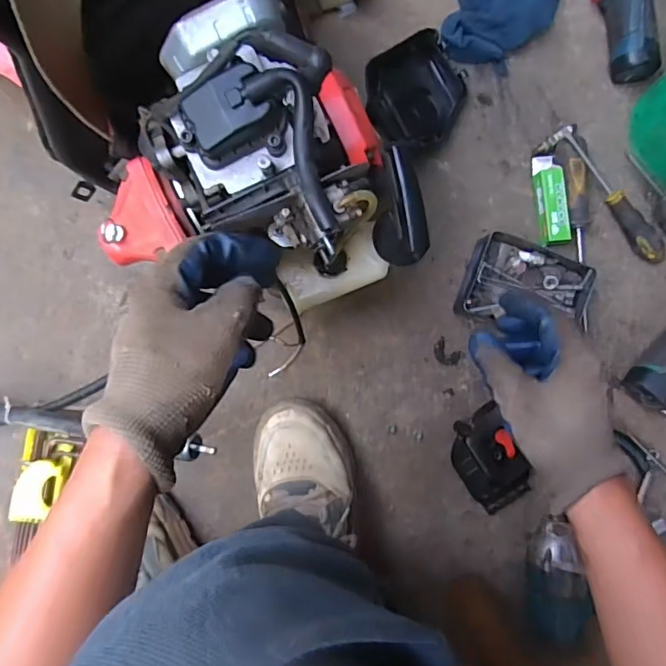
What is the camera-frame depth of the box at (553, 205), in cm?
60.5
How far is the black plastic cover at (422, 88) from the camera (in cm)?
59.2
